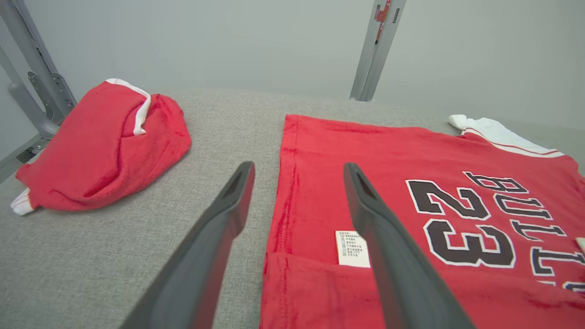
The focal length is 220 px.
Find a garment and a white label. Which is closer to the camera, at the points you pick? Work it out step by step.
Garment: pixel (120, 140), depth ≈ 21.6 cm
White label: pixel (352, 247), depth ≈ 18.8 cm
Compare the depths: 18.8 < 21.6
Answer: white label
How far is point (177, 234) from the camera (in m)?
0.189
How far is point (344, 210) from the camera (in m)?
0.215
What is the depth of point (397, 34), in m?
0.609
